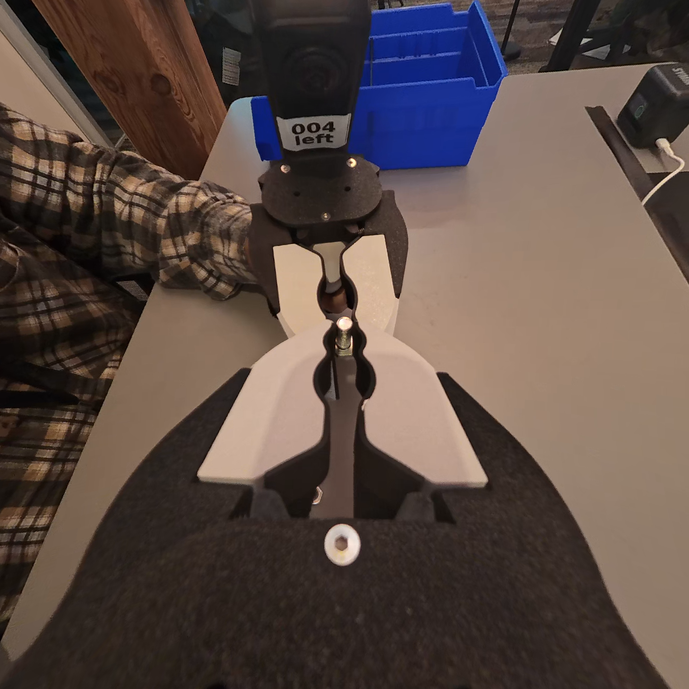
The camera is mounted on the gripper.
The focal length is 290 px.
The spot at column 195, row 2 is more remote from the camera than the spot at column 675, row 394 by 51.9 inches.
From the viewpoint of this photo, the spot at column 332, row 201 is 6.7 inches away.
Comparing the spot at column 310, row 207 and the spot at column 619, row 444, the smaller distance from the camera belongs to the spot at column 310, row 207.
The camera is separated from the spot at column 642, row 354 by 10.3 inches.
